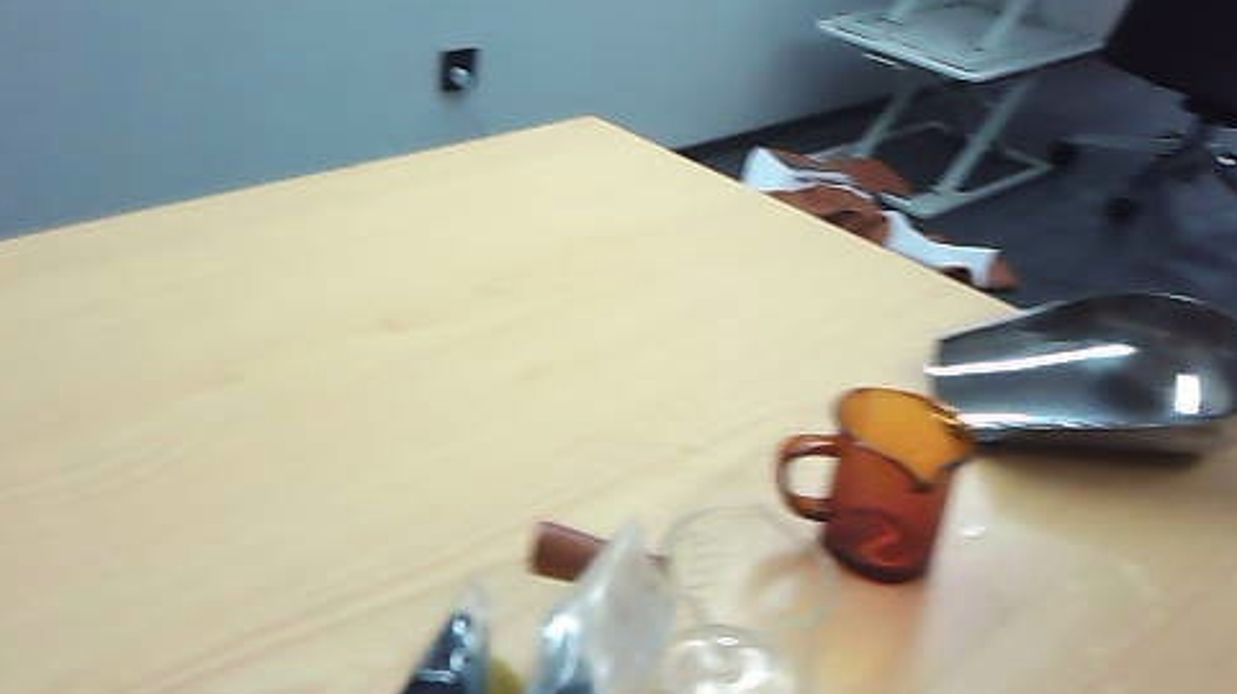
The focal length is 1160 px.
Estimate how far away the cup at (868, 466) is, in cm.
48.7
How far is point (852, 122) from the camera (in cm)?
324.4
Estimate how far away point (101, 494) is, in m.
0.47
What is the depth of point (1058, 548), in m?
0.52
